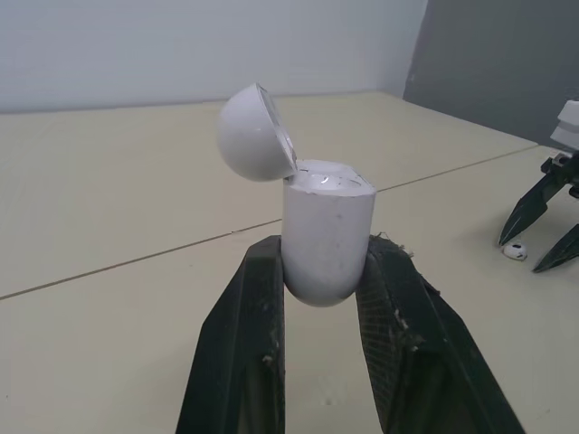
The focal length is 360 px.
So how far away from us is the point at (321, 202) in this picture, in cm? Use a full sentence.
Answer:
The distance from the camera to the point at (321, 202) is 7.2 cm.
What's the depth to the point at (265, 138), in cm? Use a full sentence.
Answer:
The point at (265, 138) lies at roughly 7.4 cm from the camera.
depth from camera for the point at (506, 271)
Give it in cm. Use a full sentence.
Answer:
From the lens, the point at (506, 271) is about 27.8 cm away.
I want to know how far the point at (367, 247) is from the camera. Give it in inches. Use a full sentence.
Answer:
The point at (367, 247) has a depth from the camera of 3.2 in.
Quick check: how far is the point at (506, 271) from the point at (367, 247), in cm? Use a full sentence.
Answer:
Taking depth into account, the point at (506, 271) and the point at (367, 247) are 25.1 cm apart.
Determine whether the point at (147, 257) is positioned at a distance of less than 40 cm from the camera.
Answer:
yes
